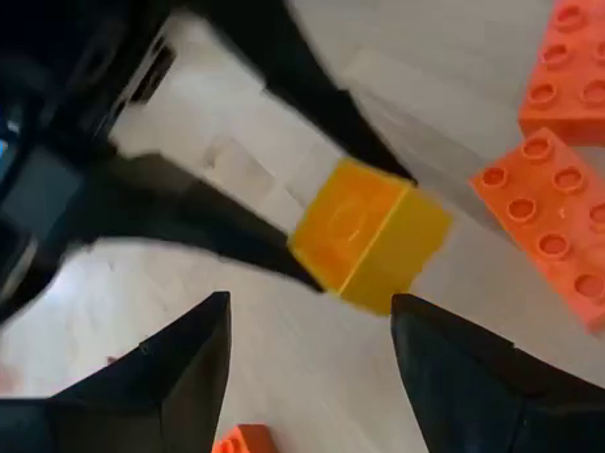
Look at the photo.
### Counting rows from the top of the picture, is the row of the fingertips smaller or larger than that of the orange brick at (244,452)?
smaller

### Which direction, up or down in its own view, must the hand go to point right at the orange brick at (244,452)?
down

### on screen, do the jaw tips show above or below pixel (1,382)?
above

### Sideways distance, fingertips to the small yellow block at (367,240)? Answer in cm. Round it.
right 1 cm

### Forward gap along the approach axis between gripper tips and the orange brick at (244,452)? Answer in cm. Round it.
5 cm

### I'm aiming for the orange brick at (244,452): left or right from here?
left

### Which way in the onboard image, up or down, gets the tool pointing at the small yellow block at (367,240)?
up

